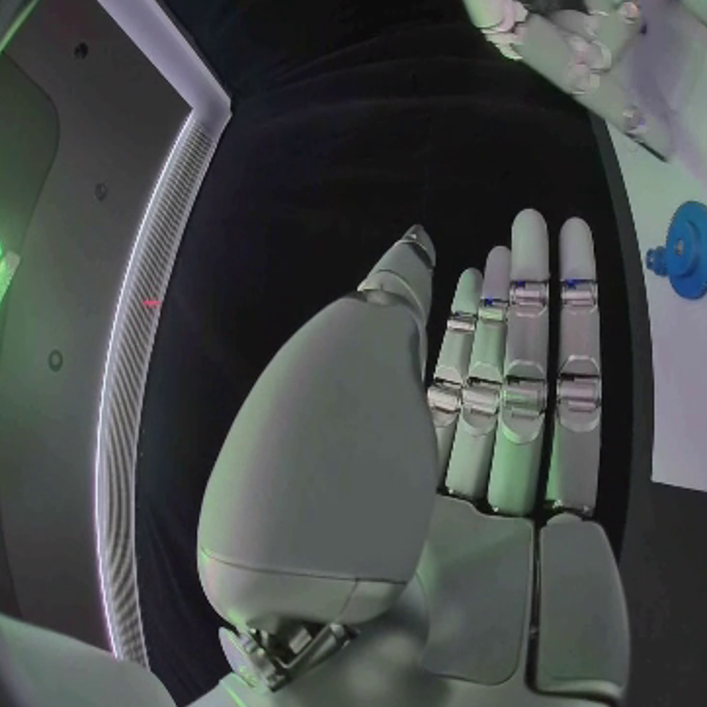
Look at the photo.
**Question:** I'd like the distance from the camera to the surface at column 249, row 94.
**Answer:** about 1.382 meters

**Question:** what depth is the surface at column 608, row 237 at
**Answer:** about 0.417 meters

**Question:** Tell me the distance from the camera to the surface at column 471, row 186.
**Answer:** about 0.610 meters

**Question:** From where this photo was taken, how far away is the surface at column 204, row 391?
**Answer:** about 0.852 meters

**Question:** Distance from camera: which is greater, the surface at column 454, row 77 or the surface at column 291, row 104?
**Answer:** the surface at column 291, row 104

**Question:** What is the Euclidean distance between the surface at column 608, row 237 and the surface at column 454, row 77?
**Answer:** about 0.715 meters

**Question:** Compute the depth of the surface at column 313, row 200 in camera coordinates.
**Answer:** about 0.830 meters

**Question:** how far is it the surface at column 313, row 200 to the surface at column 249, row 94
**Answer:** about 1.237 meters

